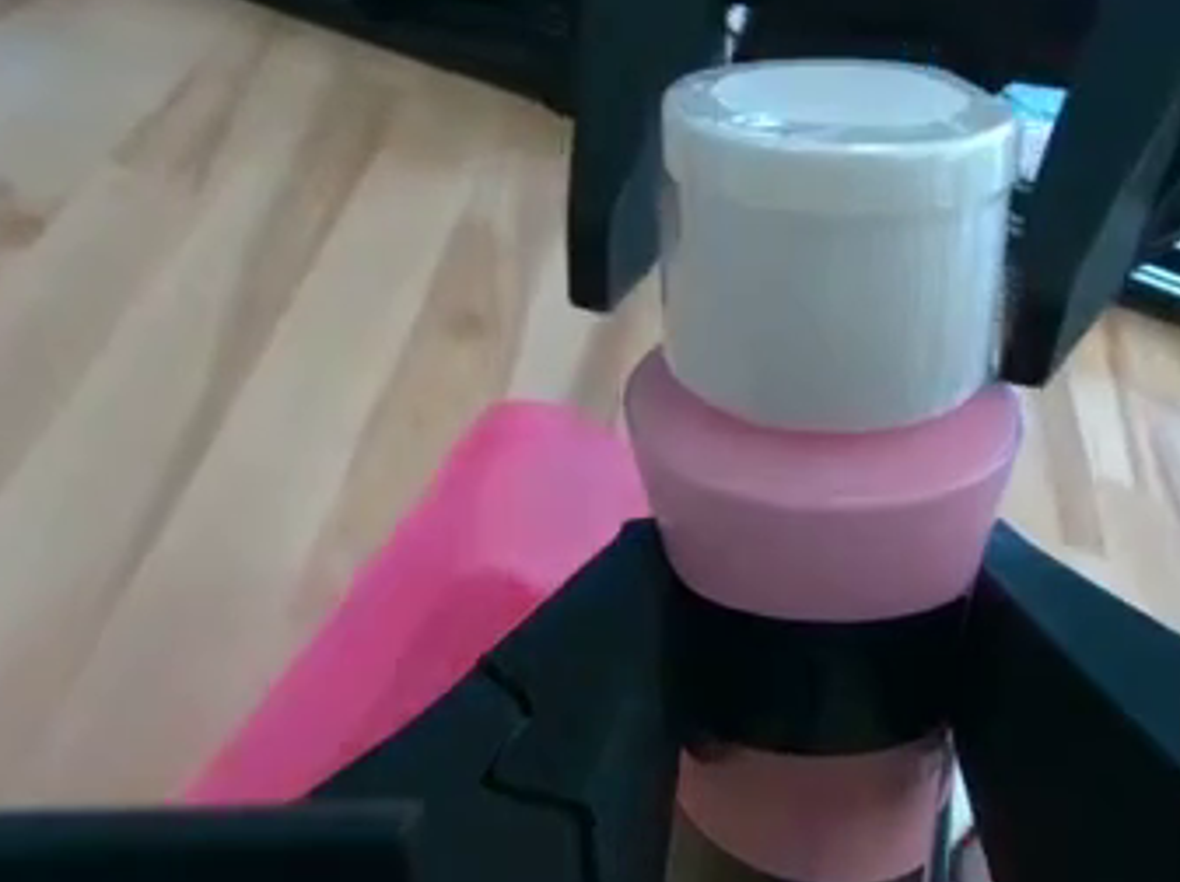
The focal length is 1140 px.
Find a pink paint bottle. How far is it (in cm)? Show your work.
Pixel: (821, 411)
Opposite edges: (667, 540), (985, 540)
Span in the image = 985 - 667 = 318 px
Real span ~ 2.4 cm
Depth = focal length * real span / span in the image = 1140 * 2.4 / 318 = 8.6 cm
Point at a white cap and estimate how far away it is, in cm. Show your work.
Pixel: (845, 159)
Opposite edges: (667, 245), (1003, 245)
Span in the image = 1003 - 667 = 336 px
Real span ~ 2.4 cm
Depth = focal length * real span / span in the image = 1140 * 2.4 / 336 = 8.1 cm
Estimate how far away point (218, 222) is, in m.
0.447
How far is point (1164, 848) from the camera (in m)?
0.063
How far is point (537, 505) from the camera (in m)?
0.361
